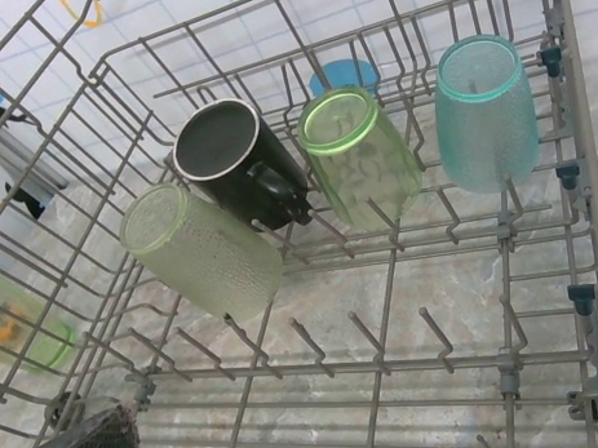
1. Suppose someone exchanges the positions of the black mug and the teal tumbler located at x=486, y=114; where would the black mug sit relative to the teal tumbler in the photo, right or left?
right
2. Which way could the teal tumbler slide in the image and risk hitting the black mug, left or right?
left
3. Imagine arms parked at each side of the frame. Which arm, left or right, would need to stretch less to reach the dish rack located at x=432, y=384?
right
